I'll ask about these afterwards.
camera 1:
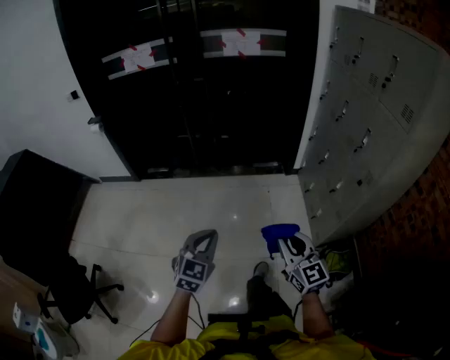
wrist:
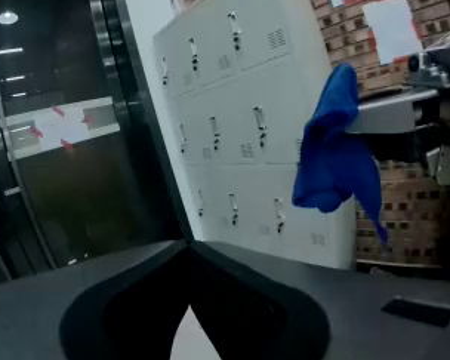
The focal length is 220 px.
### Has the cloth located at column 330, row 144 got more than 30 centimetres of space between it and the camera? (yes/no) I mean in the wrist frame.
No

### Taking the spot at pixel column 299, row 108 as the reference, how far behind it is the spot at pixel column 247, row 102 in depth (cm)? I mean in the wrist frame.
13.7

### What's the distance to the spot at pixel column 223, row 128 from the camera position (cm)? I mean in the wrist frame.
113.7

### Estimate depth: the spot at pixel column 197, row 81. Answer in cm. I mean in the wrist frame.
112.0

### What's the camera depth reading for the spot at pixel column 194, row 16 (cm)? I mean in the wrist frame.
94.0

